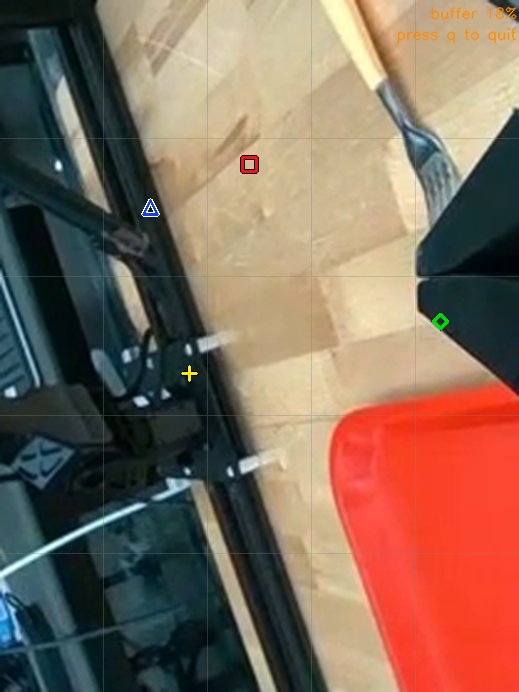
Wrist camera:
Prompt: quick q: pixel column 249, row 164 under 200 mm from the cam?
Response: No

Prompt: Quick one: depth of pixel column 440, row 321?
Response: 97 mm

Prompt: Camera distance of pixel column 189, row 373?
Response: 675 mm

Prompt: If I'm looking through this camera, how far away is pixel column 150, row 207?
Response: 685 mm

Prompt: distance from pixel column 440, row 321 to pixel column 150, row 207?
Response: 608 mm

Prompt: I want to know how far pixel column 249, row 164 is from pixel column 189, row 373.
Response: 205 mm

